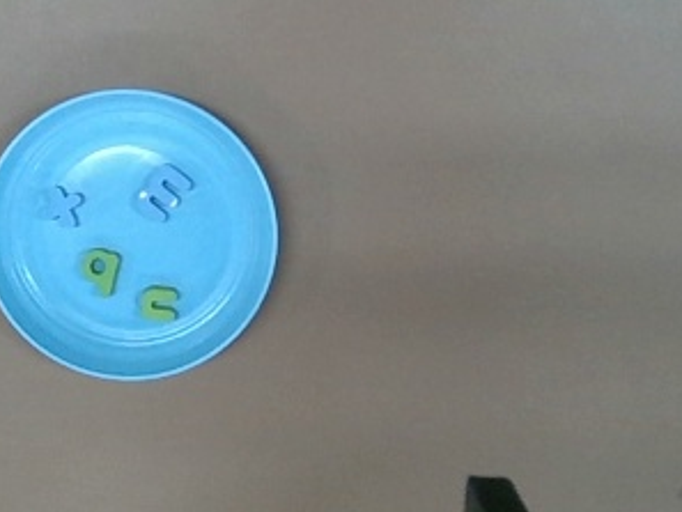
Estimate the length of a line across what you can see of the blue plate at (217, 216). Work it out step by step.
True span ≈ 19.8 cm
Edges: (129, 90), (129, 379)
Span in pixels = 379 − 90 = 289 px
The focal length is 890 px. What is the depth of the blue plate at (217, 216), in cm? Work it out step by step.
Depth = focal length × true span ÷ span in pixels = 890 × 19.8 ÷ 289 = 61.0 cm
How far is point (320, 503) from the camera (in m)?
0.66
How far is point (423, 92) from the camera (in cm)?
61.5
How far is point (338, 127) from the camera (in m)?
0.62
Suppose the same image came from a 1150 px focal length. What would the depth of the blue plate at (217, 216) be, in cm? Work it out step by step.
Depth = focal length × true span ÷ span in pixels = 1150 × 19.8 ÷ 289 = 78.8 cm
